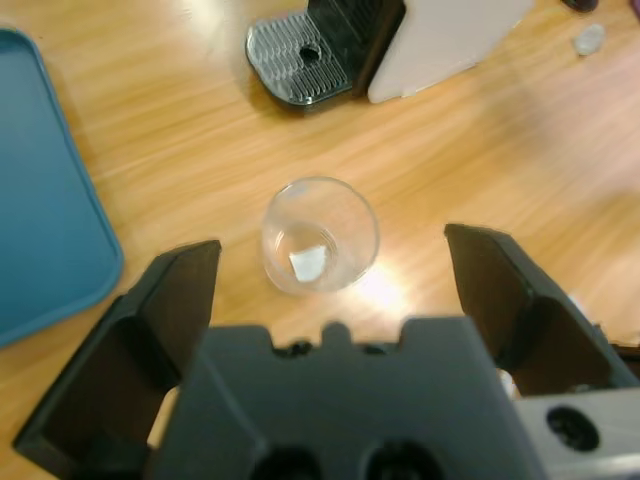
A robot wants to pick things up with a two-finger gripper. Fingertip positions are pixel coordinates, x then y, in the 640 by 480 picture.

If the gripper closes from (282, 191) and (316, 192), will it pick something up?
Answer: No

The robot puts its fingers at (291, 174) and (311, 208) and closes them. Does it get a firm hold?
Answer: Yes

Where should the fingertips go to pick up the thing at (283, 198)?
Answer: [[290, 177], [309, 206]]

